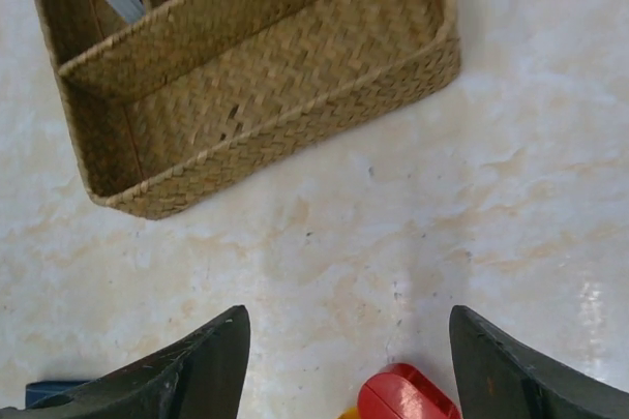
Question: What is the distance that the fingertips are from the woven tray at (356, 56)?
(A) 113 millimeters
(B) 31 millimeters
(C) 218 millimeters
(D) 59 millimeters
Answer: (C) 218 millimeters

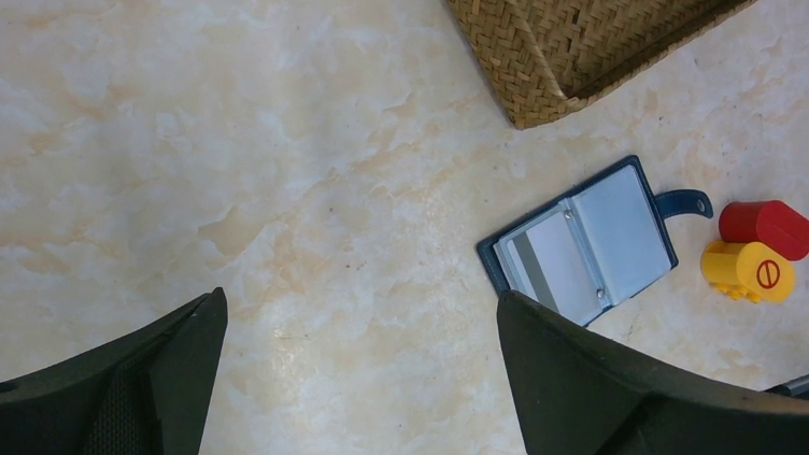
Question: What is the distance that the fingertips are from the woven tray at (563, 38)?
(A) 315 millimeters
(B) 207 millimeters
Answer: (A) 315 millimeters

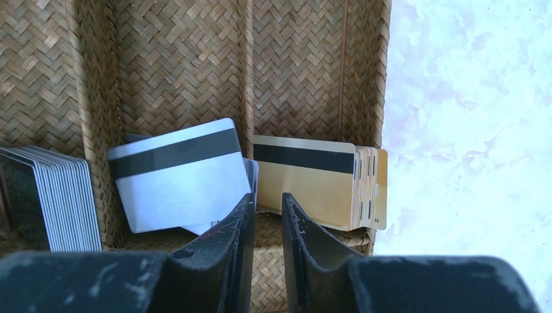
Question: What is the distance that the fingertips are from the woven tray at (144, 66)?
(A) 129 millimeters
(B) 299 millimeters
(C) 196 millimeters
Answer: (A) 129 millimeters

